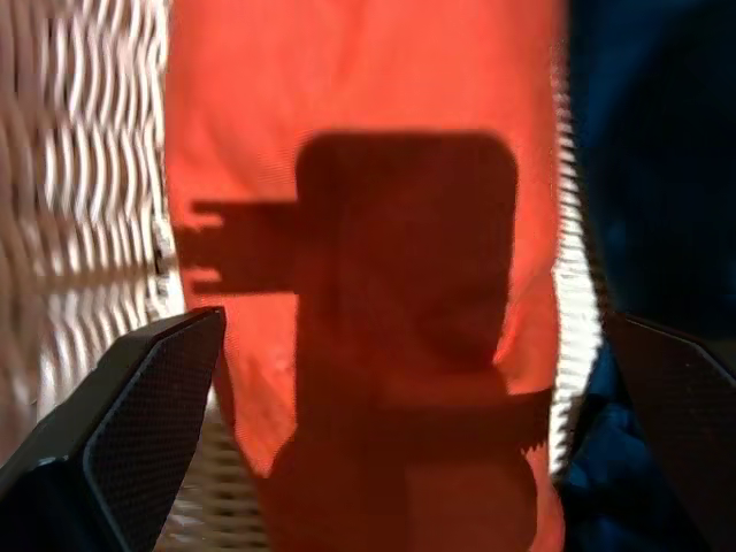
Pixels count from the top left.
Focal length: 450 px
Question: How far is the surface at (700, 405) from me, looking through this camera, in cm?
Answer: 7.3 cm

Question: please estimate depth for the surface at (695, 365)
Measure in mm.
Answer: 74 mm

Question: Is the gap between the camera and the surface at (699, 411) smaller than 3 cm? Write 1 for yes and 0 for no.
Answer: 0

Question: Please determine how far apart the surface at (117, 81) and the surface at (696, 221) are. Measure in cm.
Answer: 16.8 cm

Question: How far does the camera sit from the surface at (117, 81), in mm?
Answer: 118 mm

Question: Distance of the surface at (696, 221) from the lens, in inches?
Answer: 5.2 in

